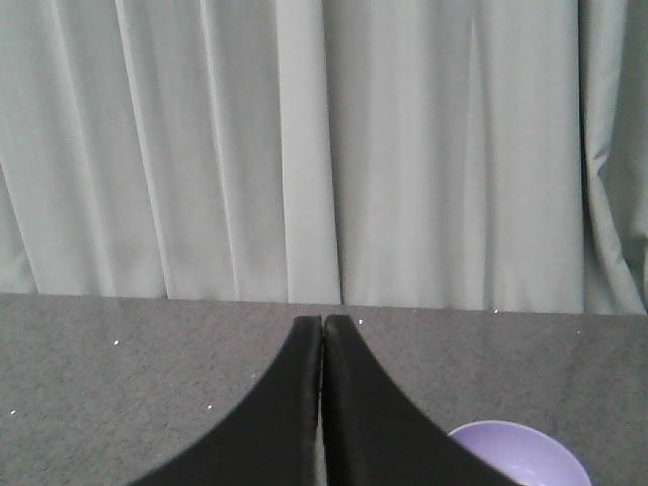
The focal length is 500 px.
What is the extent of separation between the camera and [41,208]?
89.2 centimetres

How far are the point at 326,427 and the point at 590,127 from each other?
70.2 centimetres

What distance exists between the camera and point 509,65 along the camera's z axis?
0.697 m

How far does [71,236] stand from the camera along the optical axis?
914 mm

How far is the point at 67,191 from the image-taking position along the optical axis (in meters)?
0.882

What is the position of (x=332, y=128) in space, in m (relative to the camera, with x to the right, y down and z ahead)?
(0.012, -0.153, 0.767)

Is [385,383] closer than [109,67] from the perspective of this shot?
Yes

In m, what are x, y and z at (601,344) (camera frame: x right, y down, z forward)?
(0.381, 0.162, 0.690)

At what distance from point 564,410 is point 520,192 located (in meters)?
0.308

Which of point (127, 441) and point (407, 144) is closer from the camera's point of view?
point (127, 441)

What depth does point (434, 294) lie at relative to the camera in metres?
0.813

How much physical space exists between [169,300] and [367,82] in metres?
0.512

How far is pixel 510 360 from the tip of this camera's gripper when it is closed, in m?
0.624

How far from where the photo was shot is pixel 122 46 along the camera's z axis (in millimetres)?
754

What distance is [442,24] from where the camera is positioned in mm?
680

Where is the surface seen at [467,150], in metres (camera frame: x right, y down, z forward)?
(0.210, -0.114, 0.738)

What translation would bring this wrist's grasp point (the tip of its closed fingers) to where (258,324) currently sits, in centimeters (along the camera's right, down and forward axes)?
(-10.6, 12.7, 68.2)

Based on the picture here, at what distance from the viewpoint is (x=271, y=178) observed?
0.800 meters

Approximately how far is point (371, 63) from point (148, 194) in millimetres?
427

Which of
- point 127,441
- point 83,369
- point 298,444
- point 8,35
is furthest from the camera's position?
point 8,35

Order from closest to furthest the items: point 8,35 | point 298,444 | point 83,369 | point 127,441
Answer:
point 298,444 → point 127,441 → point 83,369 → point 8,35

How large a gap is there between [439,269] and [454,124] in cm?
23.1

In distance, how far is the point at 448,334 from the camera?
2.433 ft

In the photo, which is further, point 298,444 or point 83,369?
point 83,369

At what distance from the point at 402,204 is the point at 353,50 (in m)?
0.242

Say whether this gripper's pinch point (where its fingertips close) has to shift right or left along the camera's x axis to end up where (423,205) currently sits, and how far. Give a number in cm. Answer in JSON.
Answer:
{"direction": "right", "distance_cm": 15.3}

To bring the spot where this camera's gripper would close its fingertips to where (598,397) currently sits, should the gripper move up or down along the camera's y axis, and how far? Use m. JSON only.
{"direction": "down", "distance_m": 0.172}
